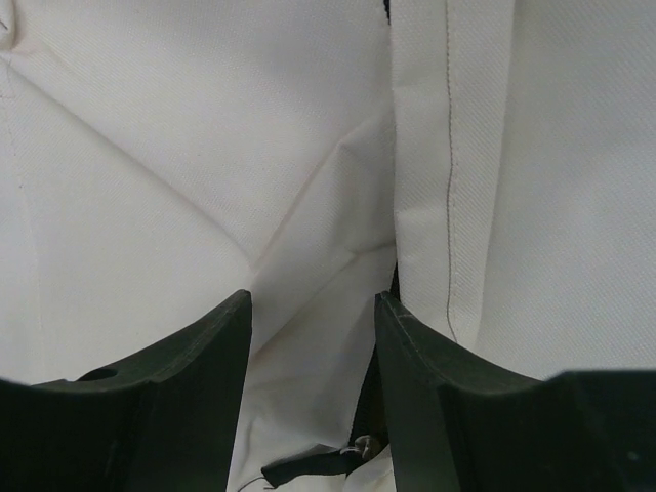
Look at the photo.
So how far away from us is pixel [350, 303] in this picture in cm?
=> 15.2 centimetres.
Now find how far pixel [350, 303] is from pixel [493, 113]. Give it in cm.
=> Straight line: 8.1 centimetres.
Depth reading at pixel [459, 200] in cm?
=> 12.6 centimetres.
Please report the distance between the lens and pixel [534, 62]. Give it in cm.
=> Approximately 11.6 centimetres.
